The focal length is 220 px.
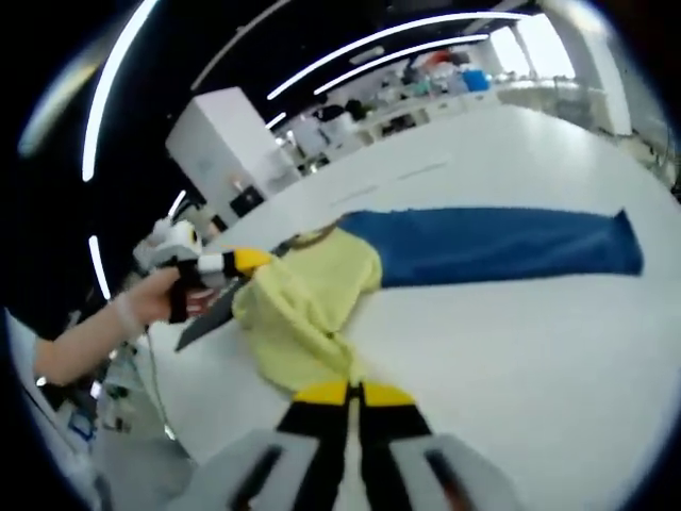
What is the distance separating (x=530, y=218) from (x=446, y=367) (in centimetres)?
18.6

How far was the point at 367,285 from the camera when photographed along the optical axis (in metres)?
0.24

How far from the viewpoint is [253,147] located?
99.85 inches

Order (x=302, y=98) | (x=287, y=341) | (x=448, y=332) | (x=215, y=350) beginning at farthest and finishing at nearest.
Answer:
(x=302, y=98), (x=215, y=350), (x=287, y=341), (x=448, y=332)

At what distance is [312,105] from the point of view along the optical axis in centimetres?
468.4

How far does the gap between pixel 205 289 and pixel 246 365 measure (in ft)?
0.39

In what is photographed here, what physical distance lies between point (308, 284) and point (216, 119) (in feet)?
10.19

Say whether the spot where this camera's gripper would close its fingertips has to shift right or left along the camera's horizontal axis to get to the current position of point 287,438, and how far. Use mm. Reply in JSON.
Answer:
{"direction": "left", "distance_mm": 31}

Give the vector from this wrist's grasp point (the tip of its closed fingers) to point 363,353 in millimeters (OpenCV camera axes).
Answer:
(1, 16, 62)

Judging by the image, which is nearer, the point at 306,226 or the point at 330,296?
the point at 330,296

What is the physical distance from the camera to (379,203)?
0.39 m

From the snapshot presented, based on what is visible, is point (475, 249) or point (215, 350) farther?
point (215, 350)

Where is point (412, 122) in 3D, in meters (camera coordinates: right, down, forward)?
(1.349, -3.264, 3.886)

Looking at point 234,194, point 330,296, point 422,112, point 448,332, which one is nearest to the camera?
point 448,332

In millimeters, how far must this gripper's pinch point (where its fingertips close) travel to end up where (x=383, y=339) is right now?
66

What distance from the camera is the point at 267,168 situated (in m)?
2.71

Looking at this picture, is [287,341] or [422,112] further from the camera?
[422,112]

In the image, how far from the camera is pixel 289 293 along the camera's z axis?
0.24 metres

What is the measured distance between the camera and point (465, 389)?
12.2 centimetres

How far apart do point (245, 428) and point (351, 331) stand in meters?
0.17

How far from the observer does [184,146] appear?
6.938 feet

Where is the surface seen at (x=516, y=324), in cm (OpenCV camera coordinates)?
(12.5, 3.8, 13.1)

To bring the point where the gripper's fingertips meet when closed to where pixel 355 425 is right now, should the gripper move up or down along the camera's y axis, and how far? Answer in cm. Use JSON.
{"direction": "down", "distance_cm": 5.8}

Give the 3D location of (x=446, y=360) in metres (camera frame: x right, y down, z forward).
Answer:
(0.071, 0.064, 0.146)

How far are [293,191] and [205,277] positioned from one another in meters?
0.85

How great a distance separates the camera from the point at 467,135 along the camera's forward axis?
1.493 ft

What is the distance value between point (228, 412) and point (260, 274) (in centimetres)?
18.5
